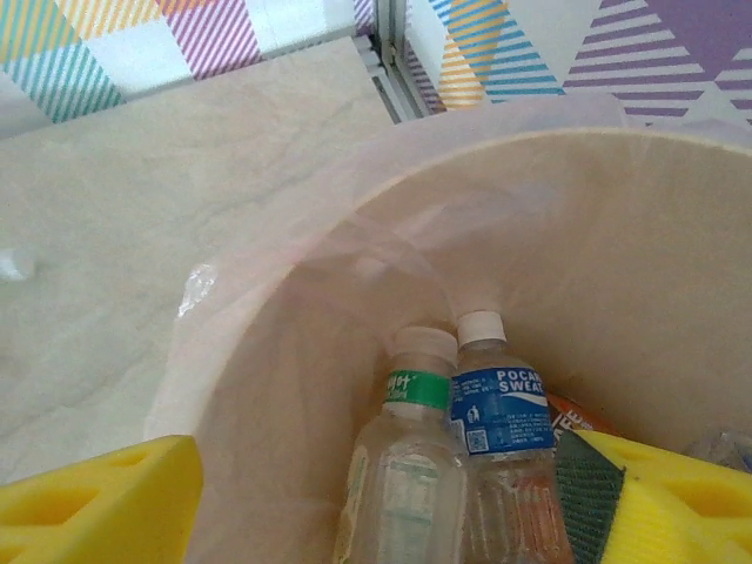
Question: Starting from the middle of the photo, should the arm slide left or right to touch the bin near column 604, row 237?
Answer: Right.

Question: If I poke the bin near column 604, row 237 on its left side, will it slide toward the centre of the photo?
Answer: No.

